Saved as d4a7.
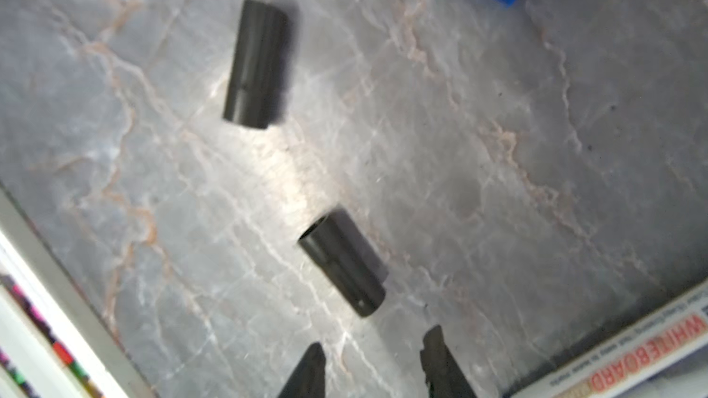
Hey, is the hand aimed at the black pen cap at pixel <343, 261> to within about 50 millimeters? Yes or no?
yes
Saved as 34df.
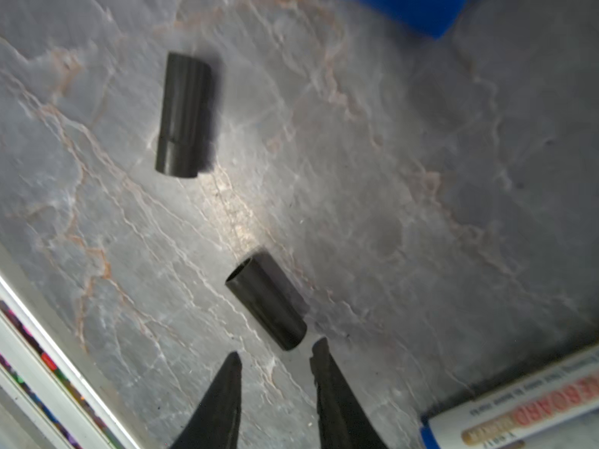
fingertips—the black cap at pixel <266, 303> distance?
The Euclidean distance from the gripper fingertips to the black cap at pixel <266, 303> is 21 millimeters.
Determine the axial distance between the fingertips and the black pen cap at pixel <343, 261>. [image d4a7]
The forward offset of the black pen cap at pixel <343, 261> from the gripper's fingertips along the tool axis is 22 millimeters.
